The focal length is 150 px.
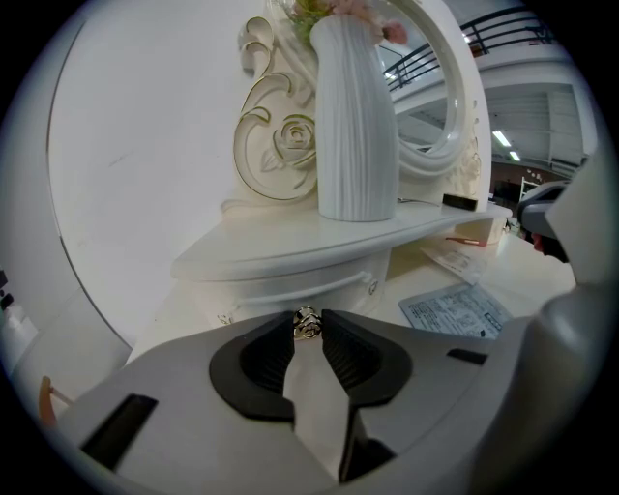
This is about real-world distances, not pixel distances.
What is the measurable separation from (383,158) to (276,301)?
149mm

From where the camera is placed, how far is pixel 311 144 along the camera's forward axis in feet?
0.521

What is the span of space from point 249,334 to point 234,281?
4.4 cm

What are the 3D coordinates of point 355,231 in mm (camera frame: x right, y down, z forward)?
(39, -10, 116)

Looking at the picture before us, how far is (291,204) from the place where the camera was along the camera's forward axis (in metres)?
0.202

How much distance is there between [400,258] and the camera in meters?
0.227

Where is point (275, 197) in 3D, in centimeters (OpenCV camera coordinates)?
(-4.5, -6.4, 19.2)

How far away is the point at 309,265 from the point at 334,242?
0.082 ft

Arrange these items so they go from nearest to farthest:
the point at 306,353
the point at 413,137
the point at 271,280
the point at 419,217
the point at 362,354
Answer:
1. the point at 362,354
2. the point at 271,280
3. the point at 306,353
4. the point at 419,217
5. the point at 413,137

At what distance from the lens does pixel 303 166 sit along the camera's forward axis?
0.180m

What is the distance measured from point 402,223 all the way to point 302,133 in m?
0.154

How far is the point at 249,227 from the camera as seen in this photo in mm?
144

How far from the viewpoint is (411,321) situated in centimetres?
11.9

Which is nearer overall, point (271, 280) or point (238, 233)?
point (271, 280)

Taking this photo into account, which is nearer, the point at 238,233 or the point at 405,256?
the point at 238,233

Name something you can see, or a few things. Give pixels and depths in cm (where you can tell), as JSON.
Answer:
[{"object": "small gold knob", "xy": [307, 328], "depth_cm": 10.1}, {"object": "ribbed white vase", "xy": [356, 125], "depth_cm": 9.9}, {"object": "printed leaflet", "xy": [456, 309]}, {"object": "shelf", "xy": [252, 250]}]

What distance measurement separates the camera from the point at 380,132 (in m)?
0.101

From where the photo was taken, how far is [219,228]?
0.153 metres
